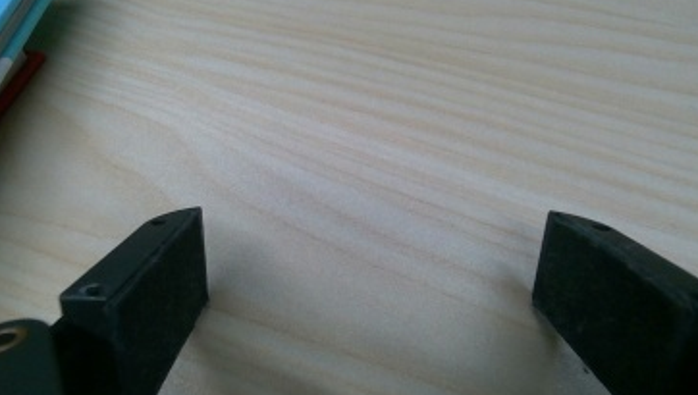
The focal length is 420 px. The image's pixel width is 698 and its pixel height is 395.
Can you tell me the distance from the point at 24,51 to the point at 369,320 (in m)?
0.136

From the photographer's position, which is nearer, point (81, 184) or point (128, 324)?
point (128, 324)

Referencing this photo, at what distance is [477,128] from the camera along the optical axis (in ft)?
0.413

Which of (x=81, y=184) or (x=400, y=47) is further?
(x=400, y=47)

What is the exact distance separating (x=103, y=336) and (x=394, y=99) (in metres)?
0.101

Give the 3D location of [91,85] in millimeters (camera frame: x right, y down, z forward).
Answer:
(-82, -35, 128)

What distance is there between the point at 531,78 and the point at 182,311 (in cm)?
12.3

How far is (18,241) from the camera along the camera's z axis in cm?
10.1

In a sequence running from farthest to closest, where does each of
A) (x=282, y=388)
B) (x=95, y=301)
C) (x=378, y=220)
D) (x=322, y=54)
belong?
1. (x=322, y=54)
2. (x=378, y=220)
3. (x=282, y=388)
4. (x=95, y=301)

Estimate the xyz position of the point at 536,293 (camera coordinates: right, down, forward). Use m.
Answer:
(0.044, 0.022, 0.099)

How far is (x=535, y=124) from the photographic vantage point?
127 millimetres

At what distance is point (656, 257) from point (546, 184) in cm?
4.8

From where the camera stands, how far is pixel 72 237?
0.103 m

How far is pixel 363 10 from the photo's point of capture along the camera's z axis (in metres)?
0.151

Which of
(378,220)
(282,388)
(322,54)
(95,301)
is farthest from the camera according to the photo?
(322,54)

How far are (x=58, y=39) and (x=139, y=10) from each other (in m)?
0.029

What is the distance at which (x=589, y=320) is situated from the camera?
7.6 cm

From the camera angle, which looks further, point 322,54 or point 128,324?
point 322,54

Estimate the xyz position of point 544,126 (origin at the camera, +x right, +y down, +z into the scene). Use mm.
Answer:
(58, -21, 127)

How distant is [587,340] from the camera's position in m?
0.076

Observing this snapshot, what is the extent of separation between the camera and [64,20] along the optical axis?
0.143 meters

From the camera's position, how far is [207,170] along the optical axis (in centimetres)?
11.5

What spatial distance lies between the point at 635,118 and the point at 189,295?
0.441ft
